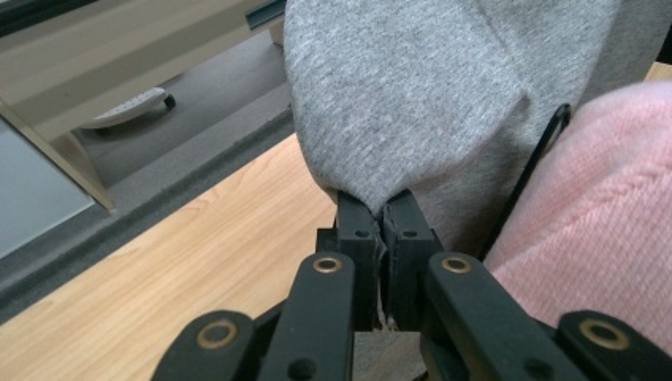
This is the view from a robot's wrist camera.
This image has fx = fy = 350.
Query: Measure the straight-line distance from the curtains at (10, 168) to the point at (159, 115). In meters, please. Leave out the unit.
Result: Not in the image.
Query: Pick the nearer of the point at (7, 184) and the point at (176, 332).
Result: point at (176, 332)
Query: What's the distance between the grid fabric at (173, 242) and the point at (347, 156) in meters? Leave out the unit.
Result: Not in the image.
